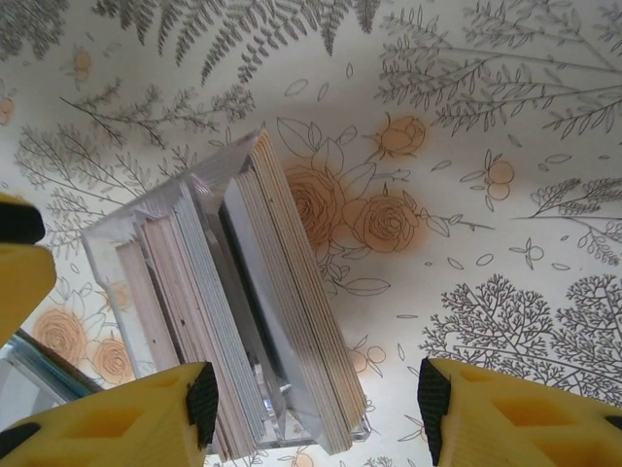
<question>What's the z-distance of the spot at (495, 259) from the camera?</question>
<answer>0.163 m.</answer>
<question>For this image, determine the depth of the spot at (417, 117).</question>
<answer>0.169 m.</answer>
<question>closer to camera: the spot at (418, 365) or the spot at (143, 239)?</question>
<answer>The spot at (143, 239).</answer>
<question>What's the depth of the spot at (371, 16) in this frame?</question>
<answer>0.171 m.</answer>
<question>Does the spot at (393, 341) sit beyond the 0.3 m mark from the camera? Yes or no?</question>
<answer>No.</answer>
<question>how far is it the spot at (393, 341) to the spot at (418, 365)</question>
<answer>0.016 m.</answer>
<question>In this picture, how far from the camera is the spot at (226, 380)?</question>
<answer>0.124 m.</answer>
